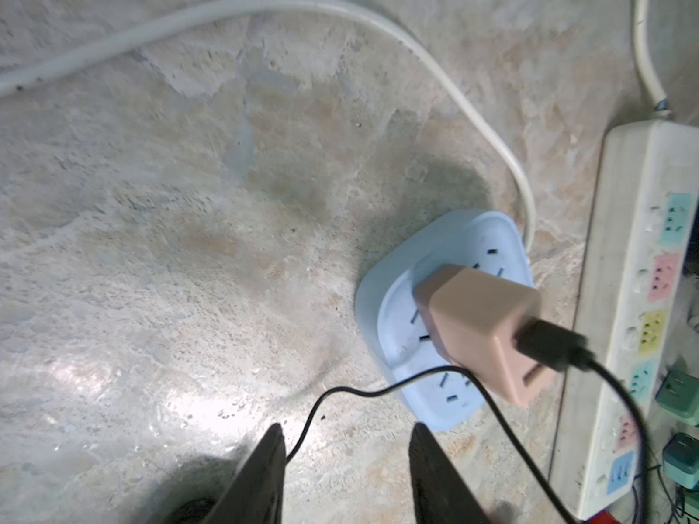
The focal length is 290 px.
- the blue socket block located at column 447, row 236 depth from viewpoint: 14.2 centimeters.
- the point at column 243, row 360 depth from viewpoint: 14.0 centimeters.
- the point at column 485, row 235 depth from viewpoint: 15.0 centimeters.
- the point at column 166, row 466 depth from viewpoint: 13.4 centimeters.
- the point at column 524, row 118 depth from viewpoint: 18.6 centimeters.
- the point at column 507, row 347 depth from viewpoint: 9.9 centimeters.
